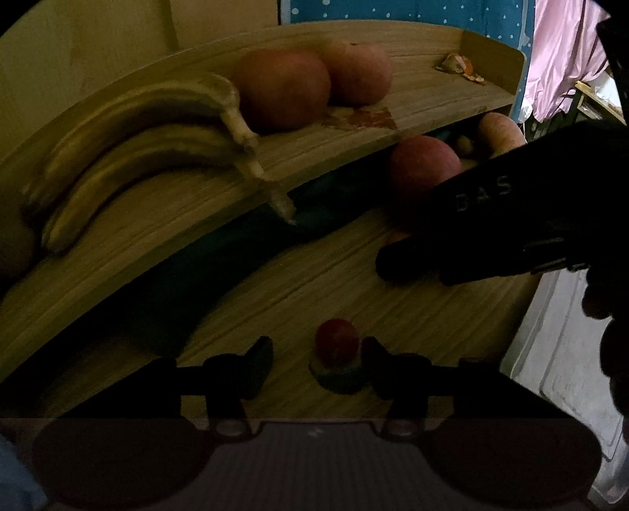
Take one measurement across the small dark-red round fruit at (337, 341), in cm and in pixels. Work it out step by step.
Physical span ≈ 2.7 cm
Edges: (337, 318), (337, 366)
Span in the image = 366 − 318 = 48 px
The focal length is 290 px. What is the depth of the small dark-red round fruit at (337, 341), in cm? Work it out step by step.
Depth = focal length × physical span / span in the image = 290 × 2.7 / 48 = 16.3 cm
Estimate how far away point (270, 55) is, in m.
0.149
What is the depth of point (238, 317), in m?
0.184
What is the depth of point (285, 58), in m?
0.150
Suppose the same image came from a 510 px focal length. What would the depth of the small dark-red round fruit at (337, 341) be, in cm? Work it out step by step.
Depth = focal length × physical span / span in the image = 510 × 2.7 / 48 = 28.7 cm
